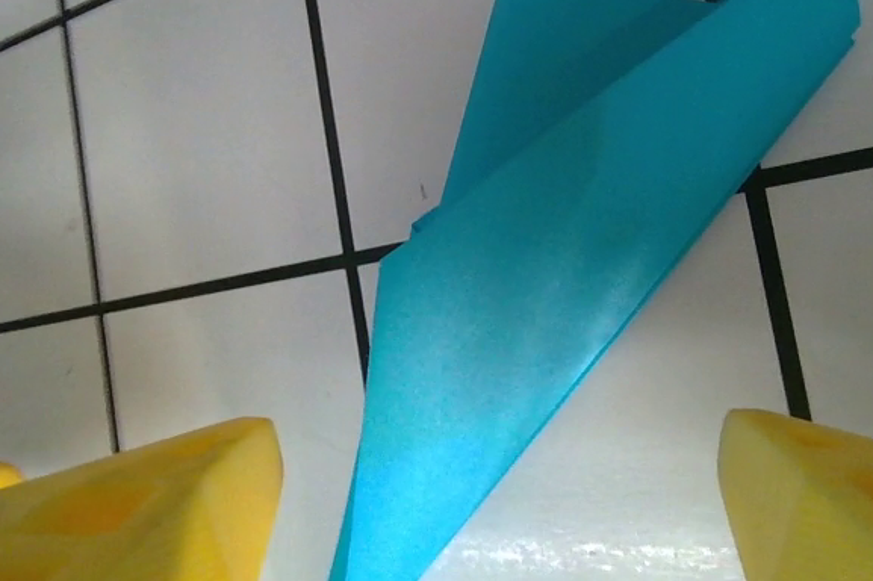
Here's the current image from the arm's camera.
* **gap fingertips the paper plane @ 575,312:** 38 mm.
